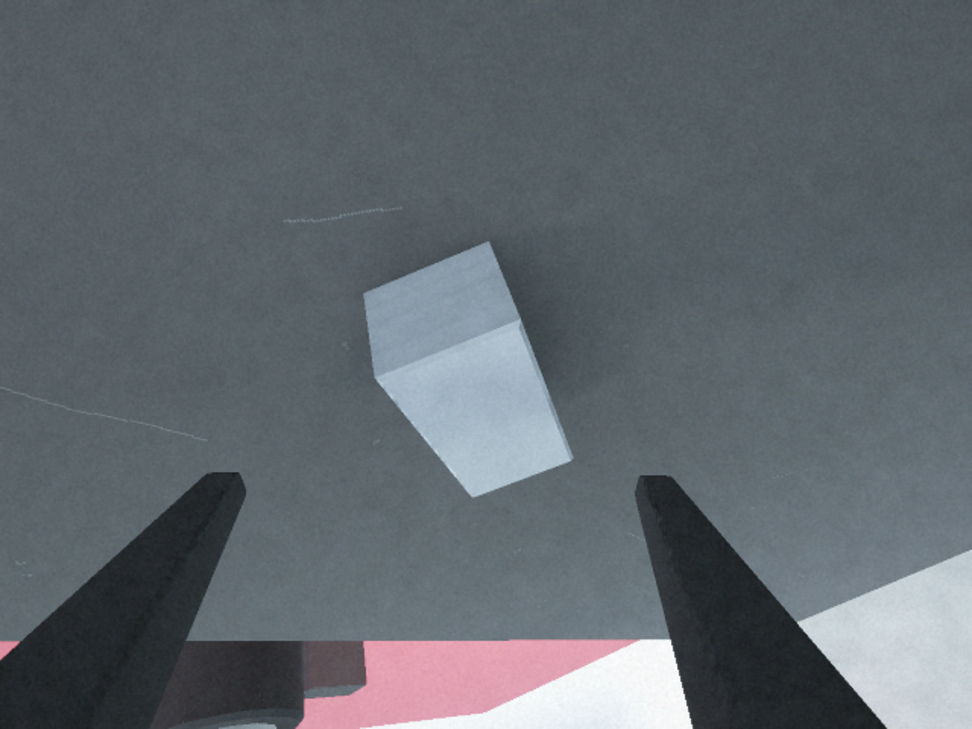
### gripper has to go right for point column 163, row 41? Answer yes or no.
no

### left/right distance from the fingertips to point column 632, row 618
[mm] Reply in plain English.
The lateral move that lines the hand up with point column 632, row 618 is 123 mm right.

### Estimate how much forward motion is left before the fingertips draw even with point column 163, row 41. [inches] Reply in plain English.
Only counting the approach direction, point column 163, row 41 is forward of the fingertip plane by 0.4 in.

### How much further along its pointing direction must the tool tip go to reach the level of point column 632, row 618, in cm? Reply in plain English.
Measured along the approach axis, the fingertips are short of point column 632, row 618 by 13.9 cm.

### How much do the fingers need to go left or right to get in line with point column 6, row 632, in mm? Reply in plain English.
The TCP must translate sideways to align with point column 6, row 632, by 164 mm left.

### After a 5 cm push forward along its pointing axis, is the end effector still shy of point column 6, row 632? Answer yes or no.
no

